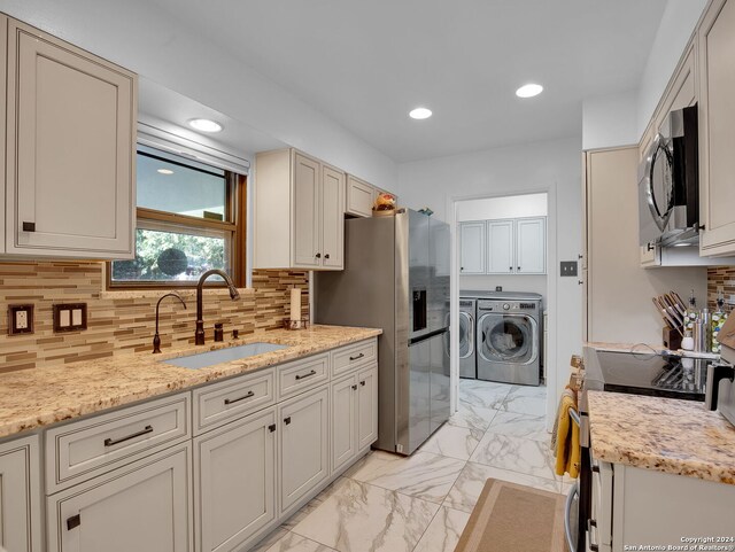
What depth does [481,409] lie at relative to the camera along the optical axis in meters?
3.81

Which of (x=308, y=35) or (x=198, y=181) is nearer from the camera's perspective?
(x=308, y=35)

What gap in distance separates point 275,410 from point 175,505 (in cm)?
56

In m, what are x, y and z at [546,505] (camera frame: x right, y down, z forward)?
(0.98, 1.27, 2.18)

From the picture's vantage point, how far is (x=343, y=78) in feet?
7.64

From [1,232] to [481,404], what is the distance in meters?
3.81

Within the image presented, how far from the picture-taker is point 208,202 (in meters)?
2.45

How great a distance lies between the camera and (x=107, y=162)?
1.51 m

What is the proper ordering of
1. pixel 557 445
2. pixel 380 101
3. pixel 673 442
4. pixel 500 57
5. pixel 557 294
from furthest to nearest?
1. pixel 557 294
2. pixel 380 101
3. pixel 500 57
4. pixel 557 445
5. pixel 673 442

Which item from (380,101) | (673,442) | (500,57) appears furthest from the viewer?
(380,101)

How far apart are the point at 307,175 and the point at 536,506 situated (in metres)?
2.40

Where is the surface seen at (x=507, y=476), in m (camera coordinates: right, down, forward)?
(0.88, 1.27, 2.51)

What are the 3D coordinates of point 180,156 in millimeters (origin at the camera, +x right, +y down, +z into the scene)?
(-1046, -669, 2221)

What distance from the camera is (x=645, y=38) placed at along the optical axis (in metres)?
1.91

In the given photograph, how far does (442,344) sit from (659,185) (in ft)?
7.62

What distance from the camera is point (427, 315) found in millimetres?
3170

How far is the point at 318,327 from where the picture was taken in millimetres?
2949

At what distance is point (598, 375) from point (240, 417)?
57.5 inches

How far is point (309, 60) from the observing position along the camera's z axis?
2137mm

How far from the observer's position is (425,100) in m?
2.61

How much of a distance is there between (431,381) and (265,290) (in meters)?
1.51

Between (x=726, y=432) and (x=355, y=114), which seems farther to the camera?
(x=355, y=114)

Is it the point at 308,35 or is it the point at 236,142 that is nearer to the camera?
the point at 308,35
